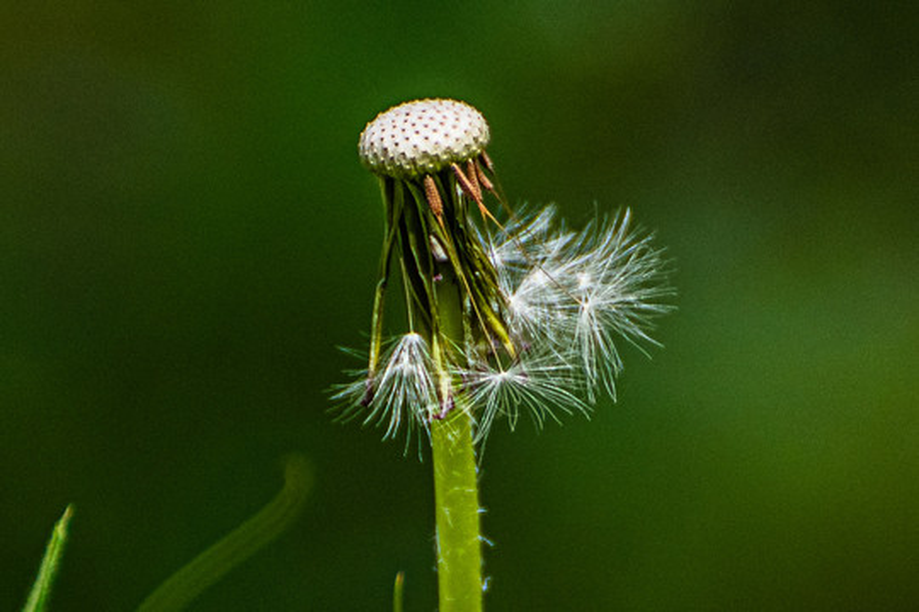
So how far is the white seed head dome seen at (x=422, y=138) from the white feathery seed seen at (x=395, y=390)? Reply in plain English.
The estimated distance from the white feathery seed seen at (x=395, y=390) to the white seed head dome seen at (x=422, y=138) is 34 mm.
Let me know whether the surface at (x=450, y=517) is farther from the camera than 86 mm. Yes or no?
Yes.
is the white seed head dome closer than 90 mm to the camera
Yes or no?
No.
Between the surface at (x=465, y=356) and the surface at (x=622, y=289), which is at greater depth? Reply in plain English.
Of the surface at (x=465, y=356) and the surface at (x=622, y=289), the one with the larger depth is the surface at (x=622, y=289).
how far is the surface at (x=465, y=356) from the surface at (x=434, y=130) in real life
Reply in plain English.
The actual distance between the surface at (x=434, y=130) and the surface at (x=465, y=356) is close to 22 mm.
